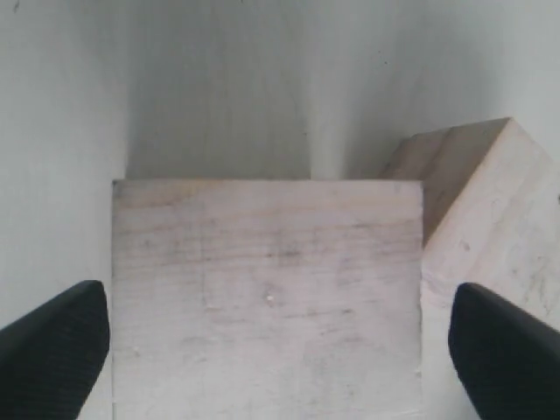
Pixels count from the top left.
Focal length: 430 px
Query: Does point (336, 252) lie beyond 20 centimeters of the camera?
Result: no
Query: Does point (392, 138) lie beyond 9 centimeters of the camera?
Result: yes
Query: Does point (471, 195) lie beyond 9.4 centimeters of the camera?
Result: yes
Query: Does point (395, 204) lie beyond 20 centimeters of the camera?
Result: no
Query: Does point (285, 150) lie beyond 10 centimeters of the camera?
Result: yes
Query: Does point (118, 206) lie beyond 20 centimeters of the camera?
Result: no
